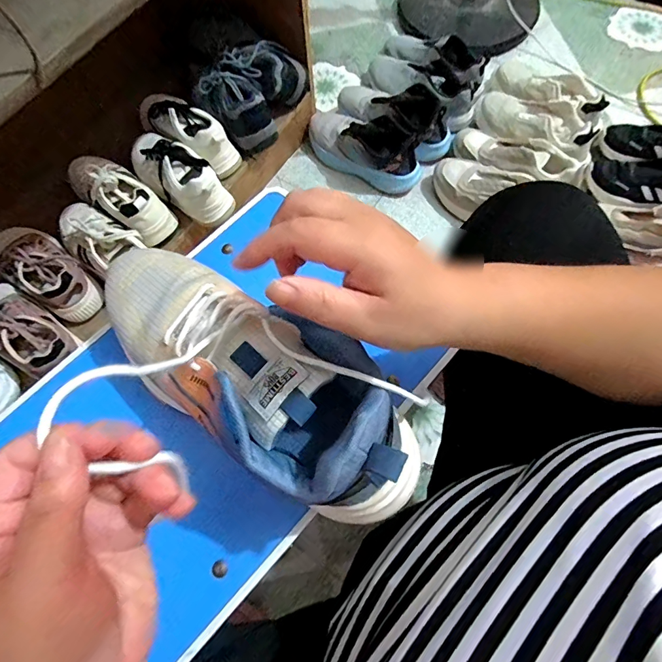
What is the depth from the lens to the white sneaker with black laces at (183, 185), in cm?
80.2
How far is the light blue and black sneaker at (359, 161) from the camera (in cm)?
92.6
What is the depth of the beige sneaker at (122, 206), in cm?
75.4
